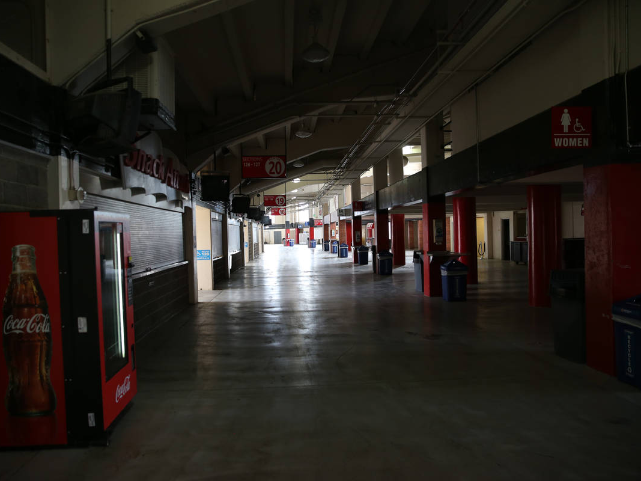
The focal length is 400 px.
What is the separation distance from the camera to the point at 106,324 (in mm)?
3497

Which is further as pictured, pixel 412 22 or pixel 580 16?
pixel 412 22

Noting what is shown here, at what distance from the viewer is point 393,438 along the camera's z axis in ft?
10.6

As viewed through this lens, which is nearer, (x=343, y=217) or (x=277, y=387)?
(x=277, y=387)

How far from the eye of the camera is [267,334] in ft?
21.9

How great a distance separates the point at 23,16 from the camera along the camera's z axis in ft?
13.0

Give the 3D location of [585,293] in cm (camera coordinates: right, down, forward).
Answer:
(308, 62, 478)

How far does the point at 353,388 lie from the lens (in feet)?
14.0

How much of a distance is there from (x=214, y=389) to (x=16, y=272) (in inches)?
86.3

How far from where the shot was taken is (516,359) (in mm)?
5135

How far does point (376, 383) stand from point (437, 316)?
377 cm

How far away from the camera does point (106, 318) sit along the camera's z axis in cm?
348

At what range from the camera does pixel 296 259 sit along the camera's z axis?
26510mm

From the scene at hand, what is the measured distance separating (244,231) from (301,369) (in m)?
20.1

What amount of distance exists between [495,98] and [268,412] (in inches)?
252

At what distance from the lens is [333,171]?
20.9m

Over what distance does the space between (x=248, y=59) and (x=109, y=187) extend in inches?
151

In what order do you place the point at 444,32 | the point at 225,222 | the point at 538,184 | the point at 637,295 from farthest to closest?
1. the point at 225,222
2. the point at 538,184
3. the point at 444,32
4. the point at 637,295

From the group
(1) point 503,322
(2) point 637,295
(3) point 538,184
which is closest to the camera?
(2) point 637,295

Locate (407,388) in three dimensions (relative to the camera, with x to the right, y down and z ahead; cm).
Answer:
(90, 155, 424)

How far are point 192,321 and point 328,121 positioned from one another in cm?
839

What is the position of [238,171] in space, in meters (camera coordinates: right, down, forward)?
(-2.85, -2.39, 13.78)
